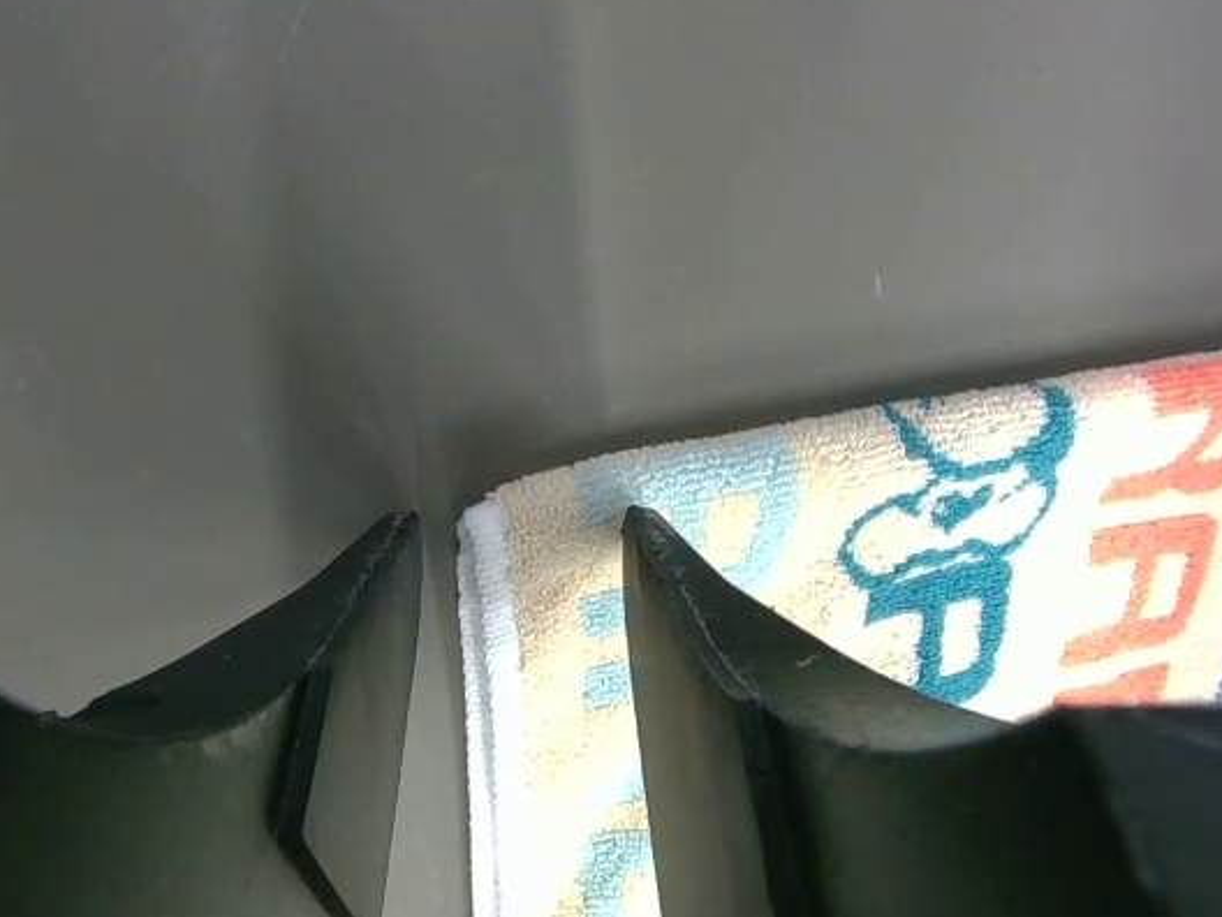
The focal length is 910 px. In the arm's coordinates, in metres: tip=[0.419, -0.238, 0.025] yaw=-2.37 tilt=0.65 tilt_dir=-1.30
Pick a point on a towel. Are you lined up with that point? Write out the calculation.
Towel: at (1021, 552)
Where the gripper would land if lowered vertically: (514, 529)
Gap right in the picture ≈ 0.113 m
Gap up in the picture ≈ -0.024 m
Picture right, in the arm's axes = (cos(yaw), sin(yaw)) = (cos(-2.37), sin(-2.37)) = (-0.717, -0.697)
Picture up, in the arm's axes = (-sin(yaw), cos(yaw)) = (0.697, -0.717)
Move = gap right · picture right + gap up · picture up = 0.113 · (-0.717, -0.697) + (-0.024) · (0.697, -0.717) = (-0.098, -0.062) m
New position = tip + move = (0.419, -0.238) + (-0.098, -0.062) = (0.321, -0.300) m
Length of the move = √((-0.098)² + (-0.062)²) = 0.116 m
Lined up (within 0.02 m)? 0.116 ≥ 0.02, so no
